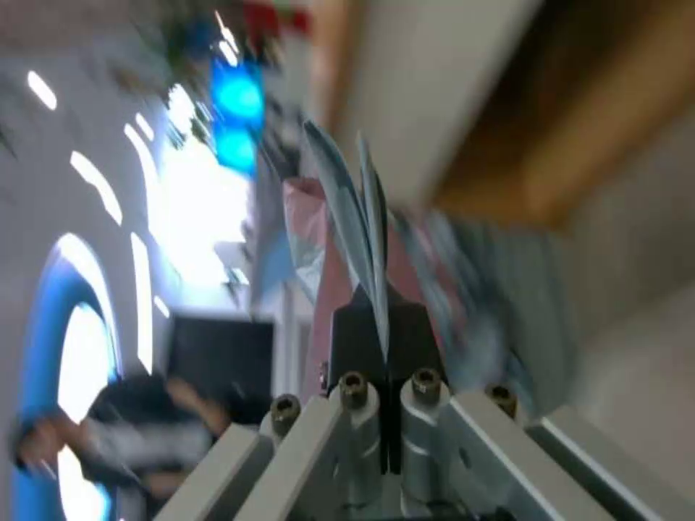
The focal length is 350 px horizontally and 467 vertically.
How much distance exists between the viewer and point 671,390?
1.458ft

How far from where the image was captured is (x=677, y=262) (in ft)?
1.452

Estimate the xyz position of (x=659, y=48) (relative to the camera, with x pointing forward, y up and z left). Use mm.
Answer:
(409, 183, -361)

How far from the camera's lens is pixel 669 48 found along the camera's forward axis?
0.400 meters

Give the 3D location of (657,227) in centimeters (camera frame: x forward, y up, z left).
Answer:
(46.4, 3.1, -41.0)

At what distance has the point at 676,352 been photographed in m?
0.440

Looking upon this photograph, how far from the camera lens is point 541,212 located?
600 mm

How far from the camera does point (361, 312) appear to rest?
0.125m

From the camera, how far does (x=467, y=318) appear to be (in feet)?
2.274

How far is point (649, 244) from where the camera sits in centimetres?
47.4

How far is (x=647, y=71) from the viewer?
0.420 meters

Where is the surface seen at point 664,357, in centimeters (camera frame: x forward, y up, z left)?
(45.4, -9.6, -40.9)
